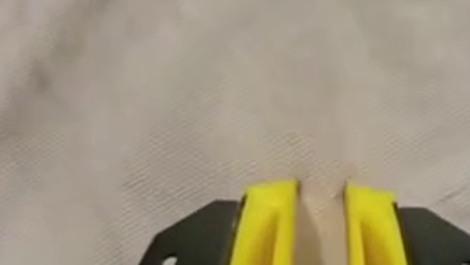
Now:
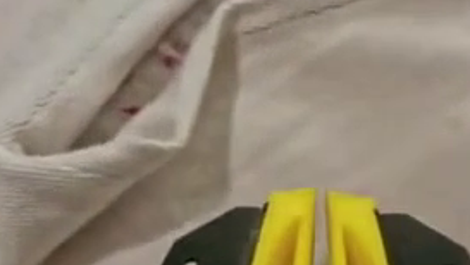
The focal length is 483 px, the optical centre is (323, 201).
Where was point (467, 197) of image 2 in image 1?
out of view
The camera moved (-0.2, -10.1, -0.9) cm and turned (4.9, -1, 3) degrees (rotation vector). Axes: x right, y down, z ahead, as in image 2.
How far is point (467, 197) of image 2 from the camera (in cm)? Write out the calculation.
Match in image 1: out of view, so can't triangulate
Depth: about 17.7 cm
